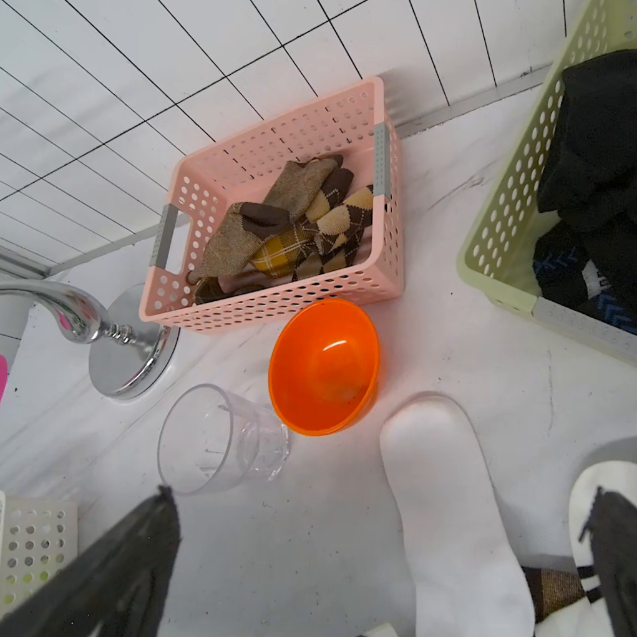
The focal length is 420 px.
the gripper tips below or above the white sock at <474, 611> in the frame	Above.
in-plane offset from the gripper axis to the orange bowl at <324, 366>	Left: 6cm / down: 16cm.
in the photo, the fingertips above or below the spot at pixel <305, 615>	Above.
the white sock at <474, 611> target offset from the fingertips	Right: 7cm / down: 24cm / forward: 11cm.
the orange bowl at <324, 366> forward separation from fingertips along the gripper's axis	26cm.
